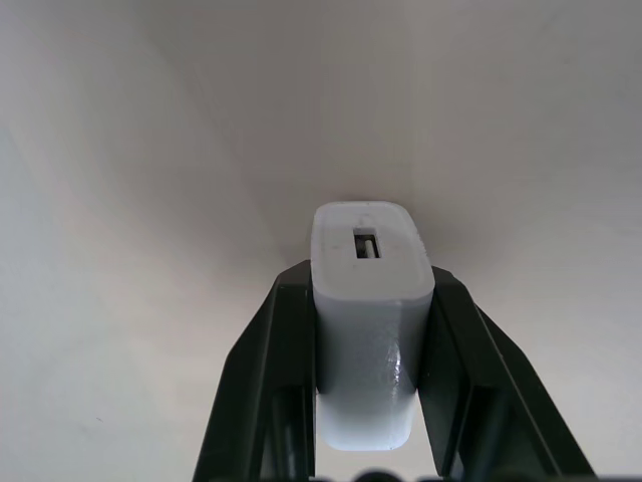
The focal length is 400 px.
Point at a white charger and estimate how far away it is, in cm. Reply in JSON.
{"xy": [373, 280], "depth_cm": 7.2}
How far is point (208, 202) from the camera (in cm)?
10.1
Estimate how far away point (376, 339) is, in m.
0.072
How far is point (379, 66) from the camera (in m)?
0.081
